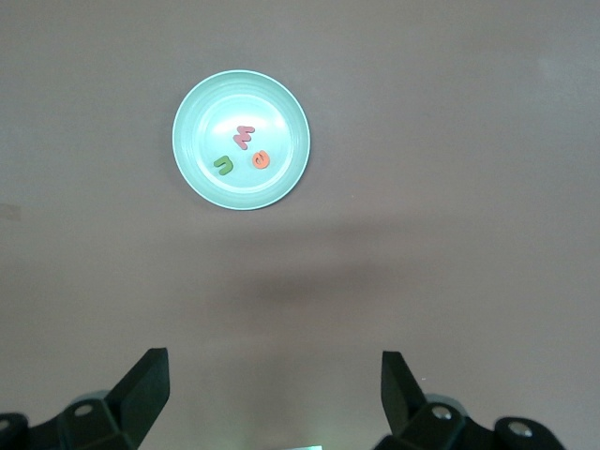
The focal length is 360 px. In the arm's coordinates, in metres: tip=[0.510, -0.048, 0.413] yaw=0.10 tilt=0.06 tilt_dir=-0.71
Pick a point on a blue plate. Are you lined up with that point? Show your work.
Blue plate: pixel (240, 127)
Spot straight below the gripper: (282, 223)
Offset right in the image ~ -0.059 m
Offset up in the image ~ 0.148 m
Image right, in the arm's axes = (cos(yaw), sin(yaw)) = (cos(0.10), sin(0.10)) = (0.995, 0.100)
Image up, in the arm's axes = (-sin(yaw), cos(yaw)) = (-0.100, 0.995)
Move = offset right * image right + offset up * image up = -0.059 * (0.995, 0.100) + 0.148 * (-0.100, 0.995) = (-0.074, 0.141) m
Target = tip + move = (0.510, -0.048) + (-0.074, 0.141) = (0.436, 0.093) m
Length of the move = sqrt((-0.074)**2 + 0.141**2) = 0.159 m
Lined up (within 0.02 m)? 0.159 >= 0.02, so no
